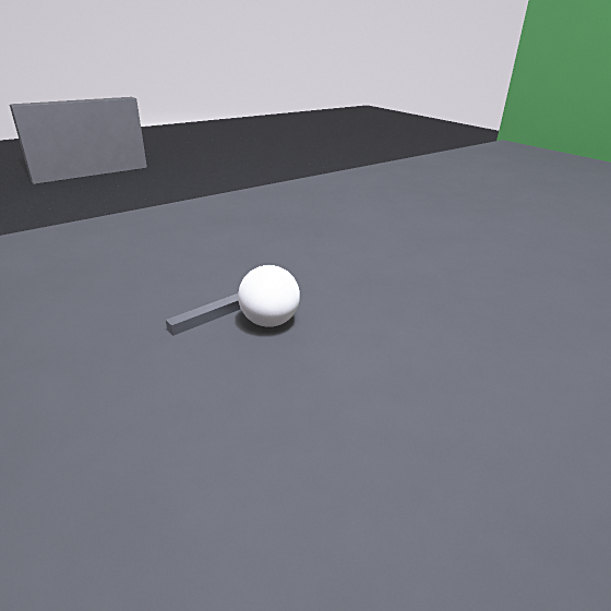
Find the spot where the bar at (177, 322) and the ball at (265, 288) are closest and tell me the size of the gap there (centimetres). 0.8
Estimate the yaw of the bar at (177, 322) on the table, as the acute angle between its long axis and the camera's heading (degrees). 48
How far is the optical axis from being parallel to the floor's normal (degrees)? 59
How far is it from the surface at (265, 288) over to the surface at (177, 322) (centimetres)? 6.2
